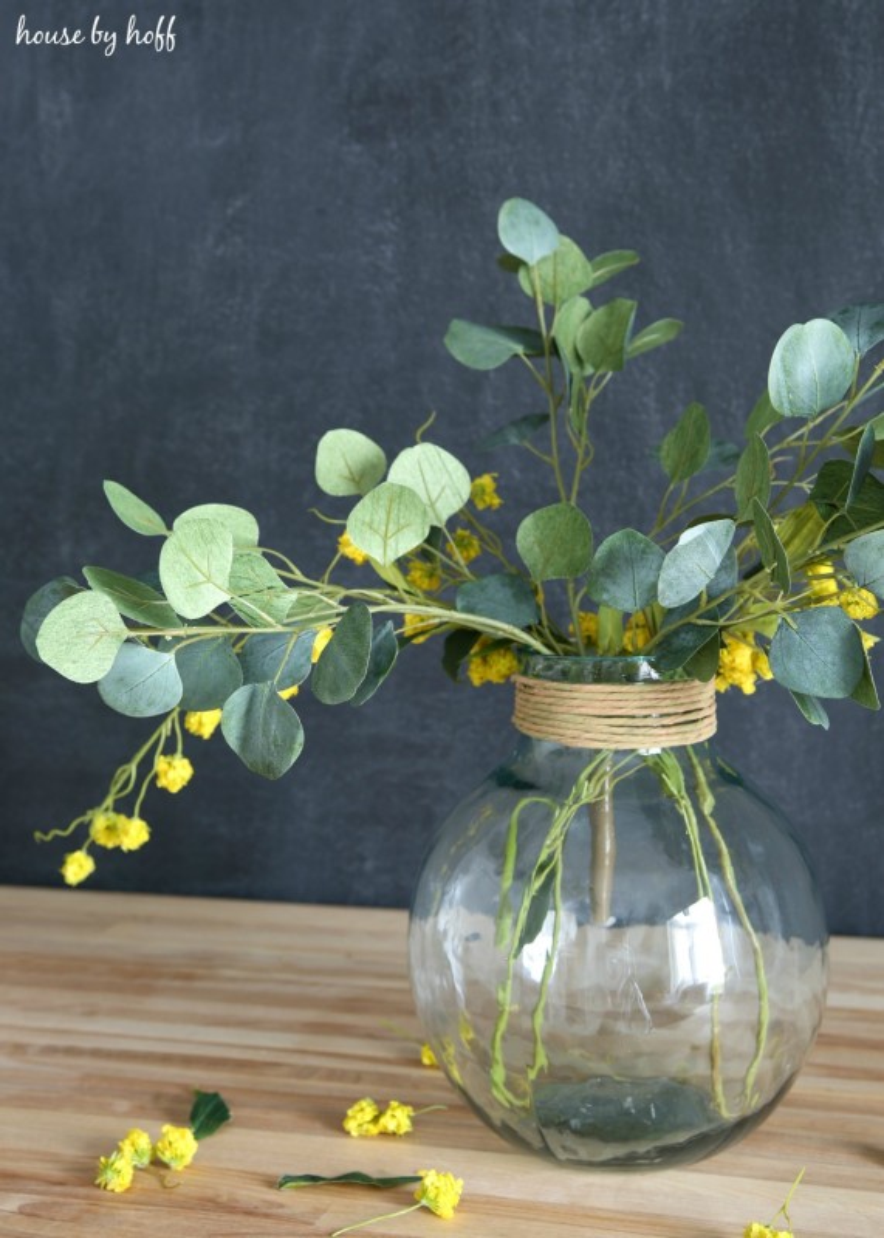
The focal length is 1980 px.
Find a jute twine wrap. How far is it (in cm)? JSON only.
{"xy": [615, 712], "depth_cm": 107.3}
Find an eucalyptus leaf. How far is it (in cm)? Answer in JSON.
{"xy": [489, 344], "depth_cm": 117.0}
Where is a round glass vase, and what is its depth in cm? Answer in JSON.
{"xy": [620, 940], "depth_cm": 106.8}
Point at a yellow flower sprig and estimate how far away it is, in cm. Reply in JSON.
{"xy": [383, 1118], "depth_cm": 117.9}
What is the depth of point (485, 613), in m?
1.09
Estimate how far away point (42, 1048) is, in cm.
131.1
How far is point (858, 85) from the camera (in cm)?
153.0
